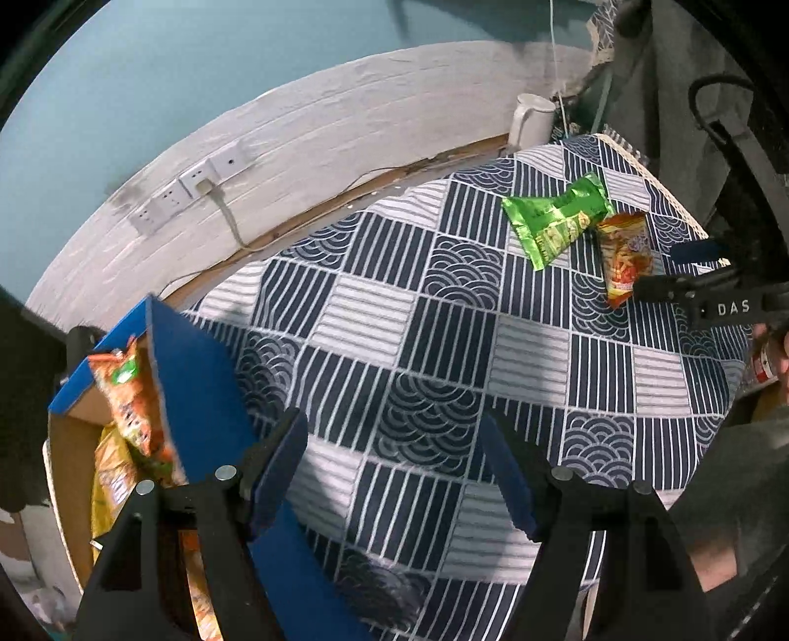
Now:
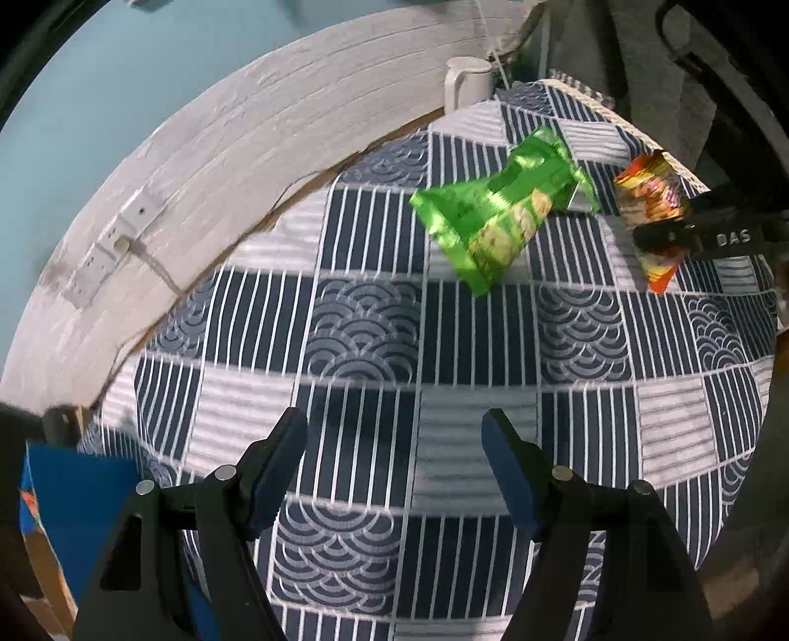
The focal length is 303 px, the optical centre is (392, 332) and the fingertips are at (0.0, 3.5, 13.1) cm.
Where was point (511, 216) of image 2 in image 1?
[565, 224]
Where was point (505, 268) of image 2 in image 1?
[556, 256]
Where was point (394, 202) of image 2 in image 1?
[489, 199]
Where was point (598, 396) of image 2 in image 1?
[607, 345]
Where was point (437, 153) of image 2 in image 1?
[519, 175]
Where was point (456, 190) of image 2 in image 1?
[534, 201]
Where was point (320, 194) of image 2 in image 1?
[440, 183]
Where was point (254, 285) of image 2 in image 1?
[390, 228]
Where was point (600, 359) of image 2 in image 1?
[610, 324]
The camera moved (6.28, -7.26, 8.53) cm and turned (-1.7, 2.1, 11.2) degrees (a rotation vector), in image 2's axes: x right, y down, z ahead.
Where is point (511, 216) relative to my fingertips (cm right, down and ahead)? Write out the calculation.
Match in image 1: (565, 224)
Lens distortion: too large to triangulate
Estimated depth: about 16.4 cm
Right of the camera: about 7.2 cm
Down from the camera: about -7.0 cm
From the fingertips = (right, down, depth) - fingertips = (7.2, -7.0, 16.4) - (0.0, 3.5, 13.1) = (7.2, -10.5, 3.3) cm
Between the fingers? no
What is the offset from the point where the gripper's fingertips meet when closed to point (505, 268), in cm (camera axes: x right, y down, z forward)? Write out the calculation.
Match in image 1: (556, 256)
Lens distortion: too large to triangulate
Estimated depth: about 18.2 cm
Right of the camera: about 7.2 cm
Down from the camera: about -4.1 cm
From the fingertips = (right, down, depth) - fingertips = (7.2, -4.1, 18.2) - (0.0, 3.5, 13.1) = (7.2, -7.6, 5.1) cm
Between the fingers? no
